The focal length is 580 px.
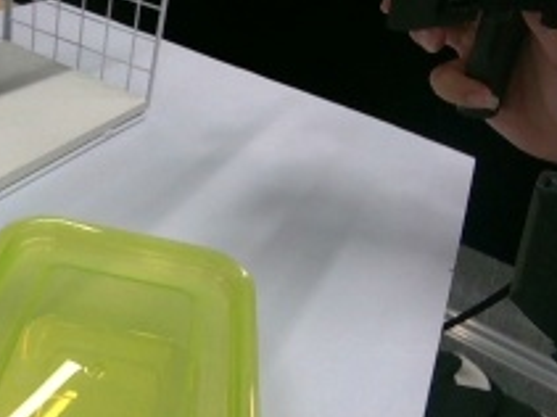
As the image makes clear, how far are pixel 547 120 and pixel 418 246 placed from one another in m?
0.111

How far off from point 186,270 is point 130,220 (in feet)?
0.294

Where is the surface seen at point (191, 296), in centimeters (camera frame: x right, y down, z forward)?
(-4.2, 4.1, 27.0)

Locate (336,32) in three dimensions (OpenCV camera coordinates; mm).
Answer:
(100, -314, 1036)

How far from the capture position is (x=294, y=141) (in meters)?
0.492

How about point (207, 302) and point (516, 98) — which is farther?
point (516, 98)

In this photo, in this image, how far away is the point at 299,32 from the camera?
41.37 inches

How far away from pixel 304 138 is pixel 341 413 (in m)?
0.276

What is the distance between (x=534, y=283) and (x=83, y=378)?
19.5 centimetres

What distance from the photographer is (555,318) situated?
3.50 inches

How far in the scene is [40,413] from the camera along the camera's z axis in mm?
217

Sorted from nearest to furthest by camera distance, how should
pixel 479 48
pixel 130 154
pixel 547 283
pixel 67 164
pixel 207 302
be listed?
pixel 547 283 → pixel 207 302 → pixel 479 48 → pixel 67 164 → pixel 130 154

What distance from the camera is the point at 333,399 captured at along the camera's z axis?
0.276 metres

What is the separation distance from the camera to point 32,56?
459mm

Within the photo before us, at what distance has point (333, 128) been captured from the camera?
0.536 meters

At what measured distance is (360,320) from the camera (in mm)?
328

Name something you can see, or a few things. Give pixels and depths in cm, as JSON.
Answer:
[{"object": "yellow-green container", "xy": [109, 368], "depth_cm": 24.3}]

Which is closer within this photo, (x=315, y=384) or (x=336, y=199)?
(x=315, y=384)
